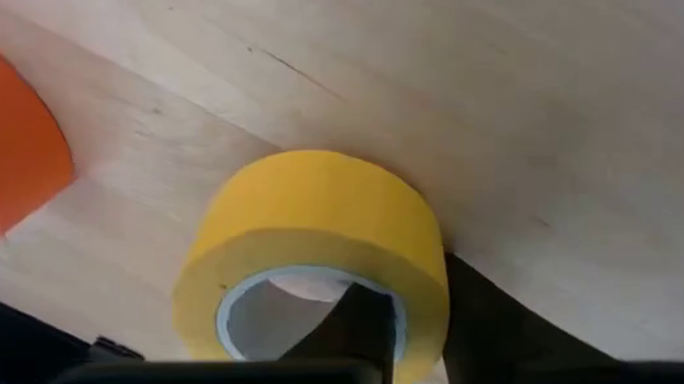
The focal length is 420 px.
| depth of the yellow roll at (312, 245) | 8cm |
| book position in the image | no book in this image |
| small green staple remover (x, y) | not in this picture |
